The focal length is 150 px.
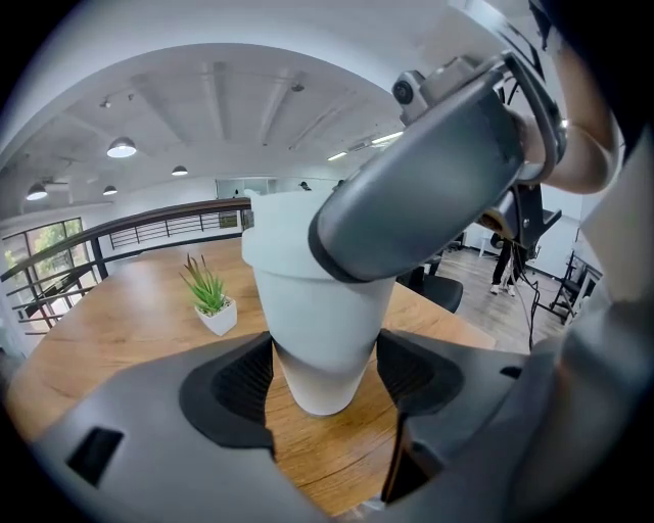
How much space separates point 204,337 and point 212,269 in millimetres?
306

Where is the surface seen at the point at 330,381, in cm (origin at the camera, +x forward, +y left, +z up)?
(8.2, -0.3, -7.7)

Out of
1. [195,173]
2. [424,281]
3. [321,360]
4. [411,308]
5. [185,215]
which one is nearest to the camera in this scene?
[321,360]

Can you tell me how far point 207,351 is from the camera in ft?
0.155

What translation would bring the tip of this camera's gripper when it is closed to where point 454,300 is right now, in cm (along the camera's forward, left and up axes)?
(60.6, -72.2, -18.7)

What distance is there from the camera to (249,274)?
0.415 m

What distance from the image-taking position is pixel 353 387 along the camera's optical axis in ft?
0.321

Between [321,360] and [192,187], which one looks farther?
[192,187]

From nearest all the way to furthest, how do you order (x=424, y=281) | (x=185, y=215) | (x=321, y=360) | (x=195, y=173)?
(x=321, y=360) < (x=185, y=215) < (x=424, y=281) < (x=195, y=173)

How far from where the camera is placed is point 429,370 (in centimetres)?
4.2

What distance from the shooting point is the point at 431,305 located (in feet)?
0.903

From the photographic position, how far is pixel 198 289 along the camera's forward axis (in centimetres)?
17.9

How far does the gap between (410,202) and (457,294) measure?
1.087 m

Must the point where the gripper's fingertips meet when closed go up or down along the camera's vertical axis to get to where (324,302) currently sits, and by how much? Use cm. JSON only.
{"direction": "up", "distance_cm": 3.8}

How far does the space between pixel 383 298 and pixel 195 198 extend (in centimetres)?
632.7

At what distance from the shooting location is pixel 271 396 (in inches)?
5.04

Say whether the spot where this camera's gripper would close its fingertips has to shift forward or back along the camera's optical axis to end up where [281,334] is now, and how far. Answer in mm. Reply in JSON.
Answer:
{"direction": "back", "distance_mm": 40}

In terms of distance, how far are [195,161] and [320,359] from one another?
6.320 meters

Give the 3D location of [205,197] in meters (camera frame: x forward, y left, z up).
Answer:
(4.318, 4.153, 2.118)

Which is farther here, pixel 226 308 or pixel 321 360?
pixel 226 308

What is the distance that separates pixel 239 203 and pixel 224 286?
28.12 inches

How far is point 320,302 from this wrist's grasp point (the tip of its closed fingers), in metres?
0.068

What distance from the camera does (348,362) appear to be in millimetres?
74

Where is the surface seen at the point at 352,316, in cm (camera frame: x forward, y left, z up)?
(5.8, -1.0, -2.3)

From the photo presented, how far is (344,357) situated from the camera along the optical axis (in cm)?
7.1

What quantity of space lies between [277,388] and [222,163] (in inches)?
246.60

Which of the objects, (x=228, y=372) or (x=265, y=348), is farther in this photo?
(x=265, y=348)
